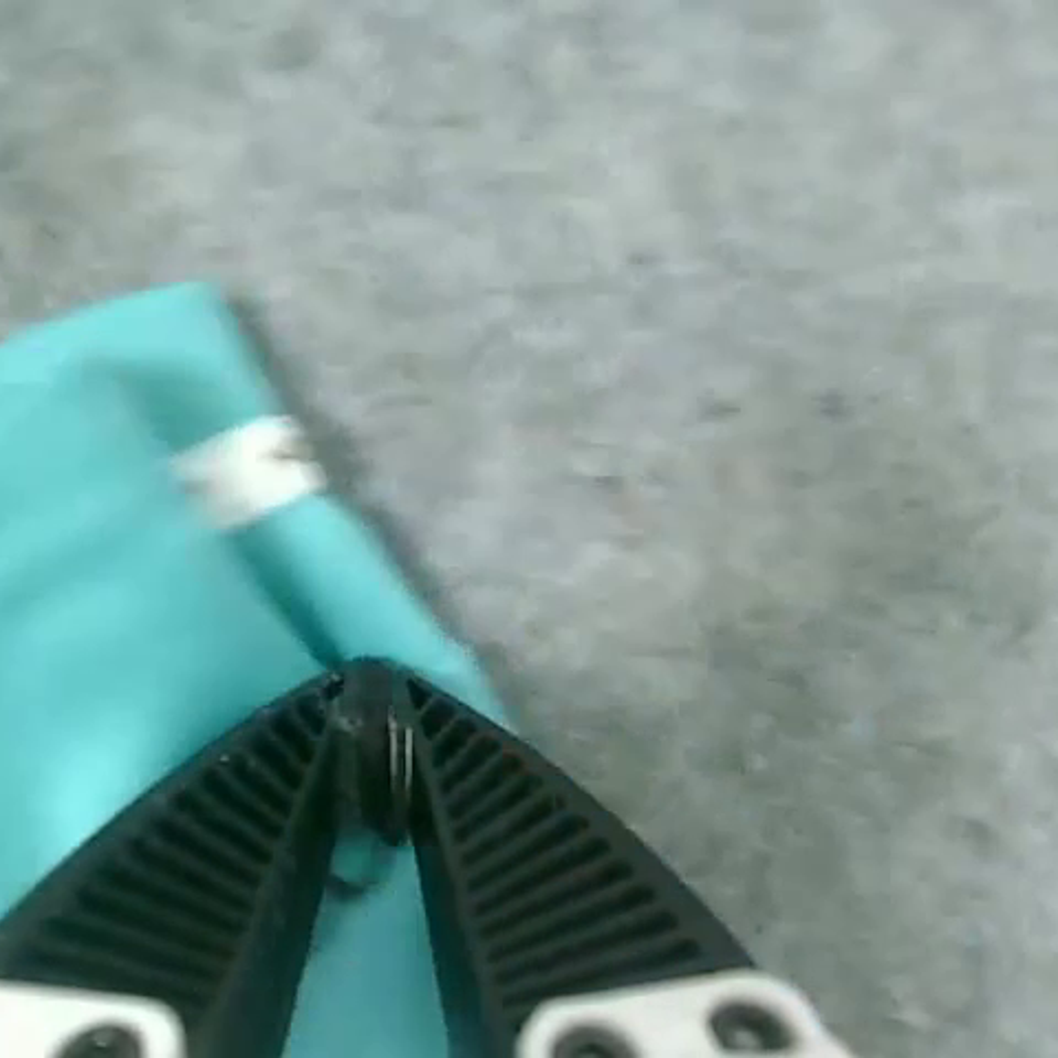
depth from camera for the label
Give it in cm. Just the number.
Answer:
12.2
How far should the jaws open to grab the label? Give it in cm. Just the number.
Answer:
1.5
